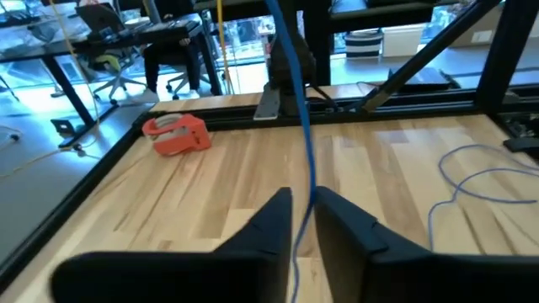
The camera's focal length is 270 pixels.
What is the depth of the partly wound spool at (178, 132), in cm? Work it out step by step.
Real size ≈ 11.1 cm
Edges: (149, 138), (205, 128)
Size in pixels = √((205 - 149)² + (138 - 128)²) = 57 px
Distance = focal length × real size / size in pixels = 270 × 11.1 / 57 = 52.6 cm
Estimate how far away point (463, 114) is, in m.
0.511
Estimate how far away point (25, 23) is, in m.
2.152
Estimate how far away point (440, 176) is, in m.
0.400
